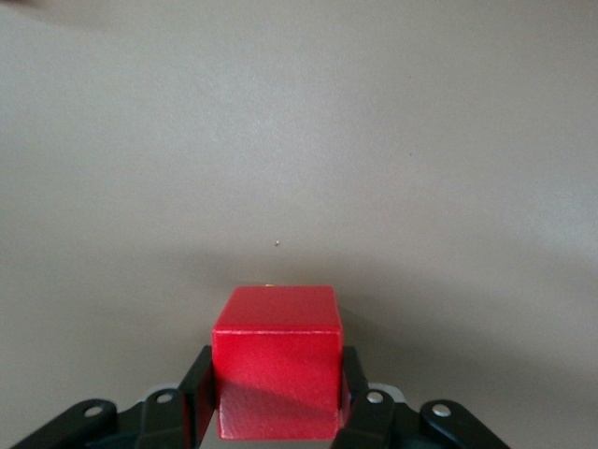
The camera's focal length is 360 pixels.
Of pixel [397, 411] and pixel [127, 55], the one in front from the camera's view is pixel [397, 411].
Seen from the camera, pixel [331, 78] lies at a depth of 10.0 inches.
Pixel [147, 298] is at a depth of 10.6 inches.
